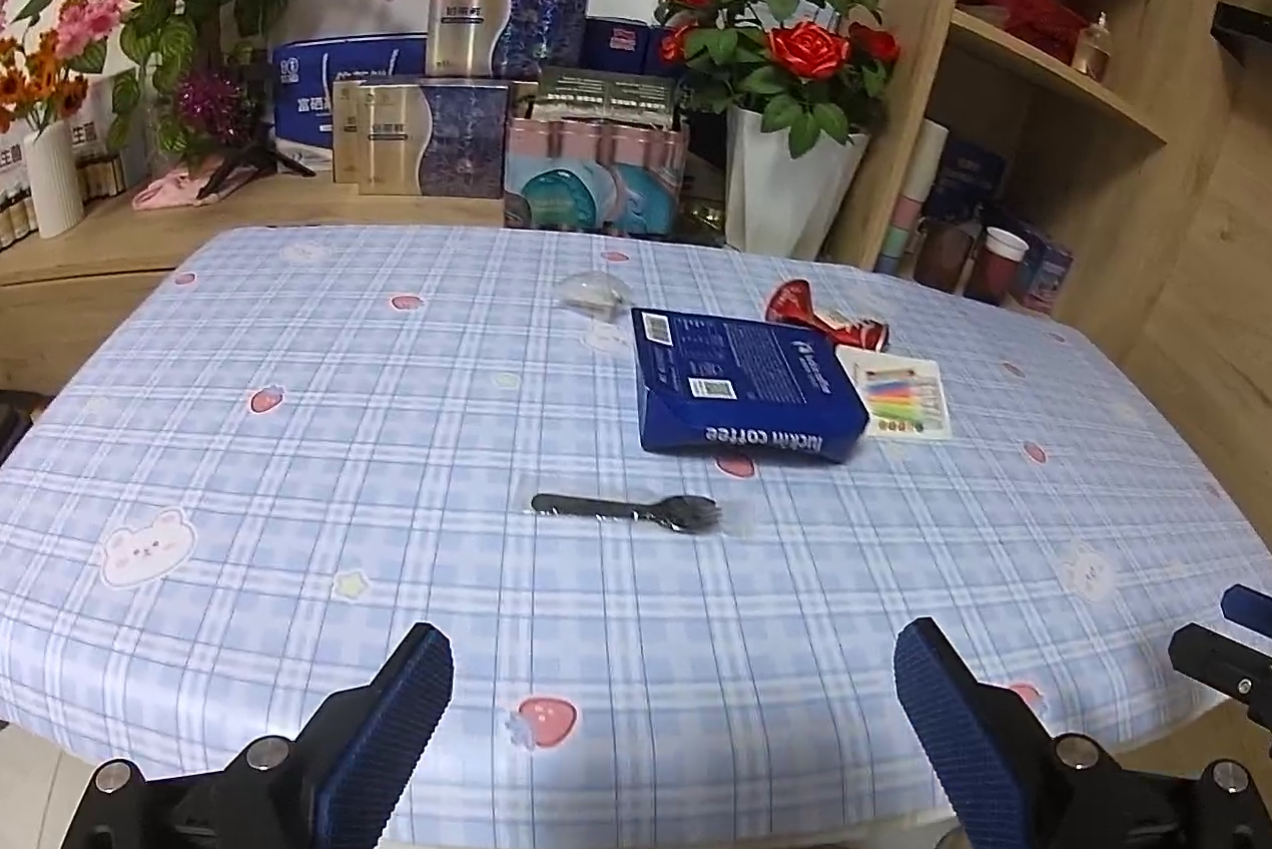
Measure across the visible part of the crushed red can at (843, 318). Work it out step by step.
Physical size ≈ 9.8 cm
Edge pixels: (771, 295), (887, 333)
Size in pixels = √((887 - 771)² + (333 - 295)²) = 122 px
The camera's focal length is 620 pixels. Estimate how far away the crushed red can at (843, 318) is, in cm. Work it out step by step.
Distance from the camera = focal length · physical size / size in pixels = 620 · 9.8 / 122 = 49.8 cm
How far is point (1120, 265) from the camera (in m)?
0.711
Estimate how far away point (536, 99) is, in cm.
68.2
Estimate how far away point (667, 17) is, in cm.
66.8
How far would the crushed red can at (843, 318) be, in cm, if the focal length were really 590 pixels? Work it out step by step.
Distance from the camera = focal length · physical size / size in pixels = 590 · 9.8 / 122 = 47.4 cm
